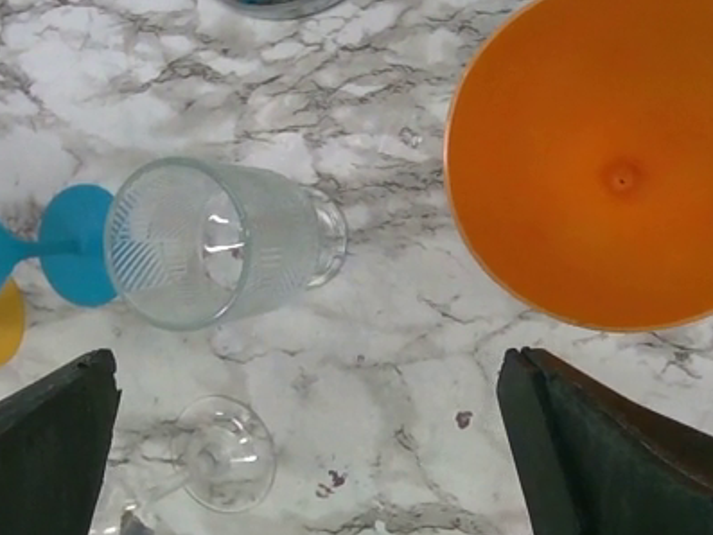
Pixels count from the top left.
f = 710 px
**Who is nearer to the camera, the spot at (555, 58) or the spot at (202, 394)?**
The spot at (555, 58).

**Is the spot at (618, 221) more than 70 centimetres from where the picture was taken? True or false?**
False.

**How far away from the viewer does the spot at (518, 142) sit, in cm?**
21.2 centimetres.

